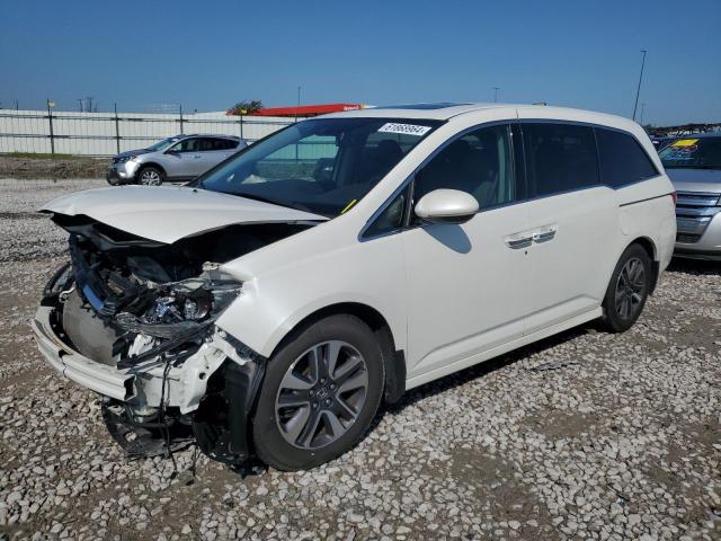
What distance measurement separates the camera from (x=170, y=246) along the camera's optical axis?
318 cm

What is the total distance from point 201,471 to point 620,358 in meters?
3.29

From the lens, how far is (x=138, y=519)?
272cm

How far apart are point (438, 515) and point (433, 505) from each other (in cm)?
7

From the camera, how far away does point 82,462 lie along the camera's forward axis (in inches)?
124

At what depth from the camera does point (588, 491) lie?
3.02 metres

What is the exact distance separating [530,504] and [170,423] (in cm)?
173

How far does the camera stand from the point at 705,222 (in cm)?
736

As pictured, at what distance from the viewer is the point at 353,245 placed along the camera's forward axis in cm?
308

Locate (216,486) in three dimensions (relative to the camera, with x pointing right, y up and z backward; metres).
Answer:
(-0.69, -1.04, -2.97)

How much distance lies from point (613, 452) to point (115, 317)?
272cm

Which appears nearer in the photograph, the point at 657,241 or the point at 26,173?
the point at 657,241

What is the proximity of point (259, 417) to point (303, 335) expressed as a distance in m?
0.42

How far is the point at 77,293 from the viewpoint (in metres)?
3.66

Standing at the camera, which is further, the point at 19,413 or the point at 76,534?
the point at 19,413

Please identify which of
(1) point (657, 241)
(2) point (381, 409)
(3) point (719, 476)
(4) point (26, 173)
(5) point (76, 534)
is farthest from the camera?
(4) point (26, 173)

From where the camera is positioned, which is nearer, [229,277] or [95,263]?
[229,277]

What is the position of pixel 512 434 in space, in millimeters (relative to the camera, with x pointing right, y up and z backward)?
(873, -945, -3545)

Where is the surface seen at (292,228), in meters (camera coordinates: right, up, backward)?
(-0.35, 0.21, -3.11)

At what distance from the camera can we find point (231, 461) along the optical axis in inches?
112

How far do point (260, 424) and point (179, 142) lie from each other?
1707 centimetres

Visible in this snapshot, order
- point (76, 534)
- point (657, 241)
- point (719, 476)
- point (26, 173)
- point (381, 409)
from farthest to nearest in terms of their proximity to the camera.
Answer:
1. point (26, 173)
2. point (657, 241)
3. point (381, 409)
4. point (719, 476)
5. point (76, 534)

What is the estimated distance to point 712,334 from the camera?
5.46 metres
